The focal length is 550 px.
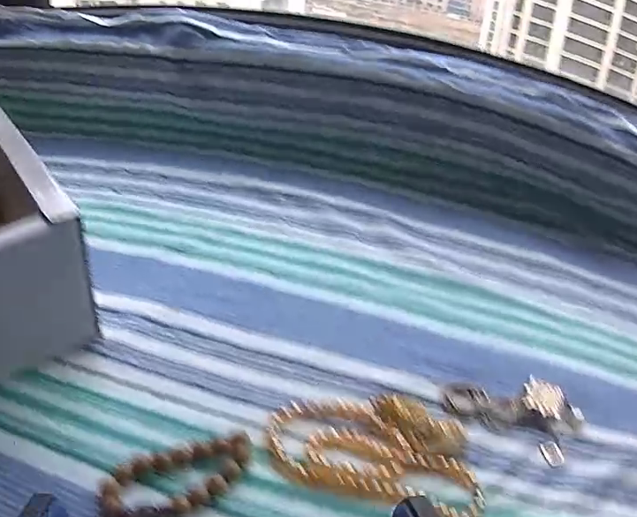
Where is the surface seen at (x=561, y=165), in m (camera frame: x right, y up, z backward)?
(0.254, 0.104, -0.522)

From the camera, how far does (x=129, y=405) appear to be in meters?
0.29

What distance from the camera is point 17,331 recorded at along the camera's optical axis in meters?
0.28

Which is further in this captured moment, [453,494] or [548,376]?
[548,376]

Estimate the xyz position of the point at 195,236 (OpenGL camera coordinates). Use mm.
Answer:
(-101, 20, -444)

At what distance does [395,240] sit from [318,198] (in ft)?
0.29

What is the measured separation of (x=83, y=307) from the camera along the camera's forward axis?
1.016 feet

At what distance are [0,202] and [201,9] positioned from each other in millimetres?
380

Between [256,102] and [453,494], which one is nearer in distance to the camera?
[453,494]

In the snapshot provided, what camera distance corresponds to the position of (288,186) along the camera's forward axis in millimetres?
526

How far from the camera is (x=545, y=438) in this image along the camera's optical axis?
0.32 meters

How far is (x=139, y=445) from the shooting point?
27.3 centimetres

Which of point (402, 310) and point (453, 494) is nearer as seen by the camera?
point (453, 494)

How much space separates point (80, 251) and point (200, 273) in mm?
124

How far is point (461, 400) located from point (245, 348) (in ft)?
0.47

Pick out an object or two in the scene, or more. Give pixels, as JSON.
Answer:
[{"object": "gold chain", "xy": [369, 459]}, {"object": "brown bead bracelet", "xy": [175, 481]}]

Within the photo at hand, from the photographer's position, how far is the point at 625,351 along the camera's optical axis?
15.64 inches

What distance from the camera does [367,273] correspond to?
1.409ft
